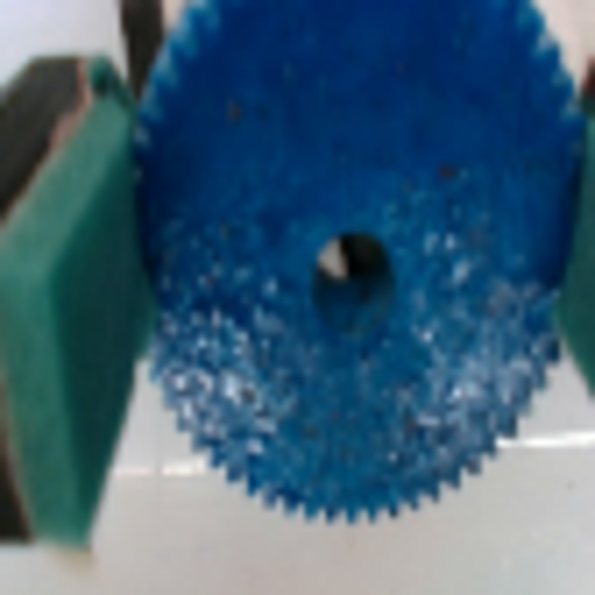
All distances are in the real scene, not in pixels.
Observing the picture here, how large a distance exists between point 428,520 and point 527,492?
89 mm

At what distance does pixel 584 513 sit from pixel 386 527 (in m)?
0.181

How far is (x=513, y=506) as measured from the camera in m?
0.418

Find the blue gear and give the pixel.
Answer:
(343, 279)

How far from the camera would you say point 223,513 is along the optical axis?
412mm

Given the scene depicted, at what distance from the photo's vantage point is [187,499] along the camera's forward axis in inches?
16.01

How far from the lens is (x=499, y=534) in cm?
42.5

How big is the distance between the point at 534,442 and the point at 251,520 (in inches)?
9.46

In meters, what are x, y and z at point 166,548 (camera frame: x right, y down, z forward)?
(-0.115, 0.214, 0.420)

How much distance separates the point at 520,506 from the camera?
0.419m

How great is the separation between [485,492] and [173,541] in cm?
26.6

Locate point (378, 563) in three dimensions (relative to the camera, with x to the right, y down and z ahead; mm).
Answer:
(68, 227, 423)

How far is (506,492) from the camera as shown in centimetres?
41.4

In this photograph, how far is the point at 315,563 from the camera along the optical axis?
1.386 feet

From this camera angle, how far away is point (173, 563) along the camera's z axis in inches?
16.73
